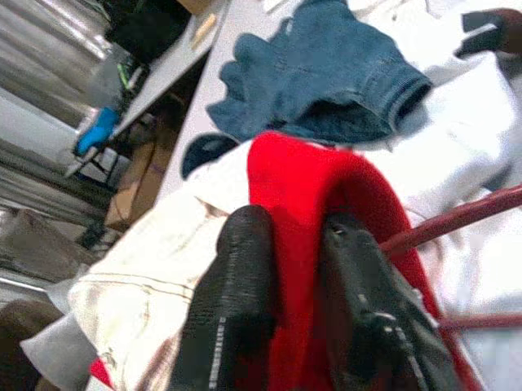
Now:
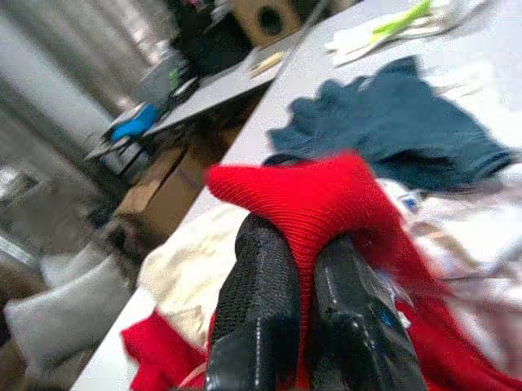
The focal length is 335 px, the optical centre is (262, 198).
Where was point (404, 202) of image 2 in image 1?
hidden
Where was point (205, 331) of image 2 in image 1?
[124, 377]
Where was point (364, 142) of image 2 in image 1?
[281, 102]
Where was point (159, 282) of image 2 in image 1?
[87, 321]
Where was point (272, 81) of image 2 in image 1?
[211, 47]
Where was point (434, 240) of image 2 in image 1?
hidden
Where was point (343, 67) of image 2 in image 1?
[274, 12]
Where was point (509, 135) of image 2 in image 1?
[435, 49]
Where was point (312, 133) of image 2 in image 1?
[246, 99]
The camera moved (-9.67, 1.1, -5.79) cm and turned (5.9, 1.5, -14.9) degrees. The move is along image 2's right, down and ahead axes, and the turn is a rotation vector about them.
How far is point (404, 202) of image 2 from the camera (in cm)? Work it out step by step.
Same point in image 1: hidden, so can't triangulate
Estimated depth ≈ 32.2 cm
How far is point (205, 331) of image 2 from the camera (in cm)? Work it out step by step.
Same point in image 1: (124, 377)
Lens distortion: small
Without the rotation = (124, 377) rotated by (-5.9, -1.5, 14.9) degrees = (56, 379)
Disparity in x = 56 - 205 = -149 px
Pixels from centre = 56 - 262 = -206 px
Depth = (focal length * move right - pixels from centre * move ahead) / disparity = (335 * (-9.67) - (-206) * (-5.79)) / (-149) = (-3239.45 - 1192.74) / (-149) = -4432.19 / (-149) = 29.7 cm
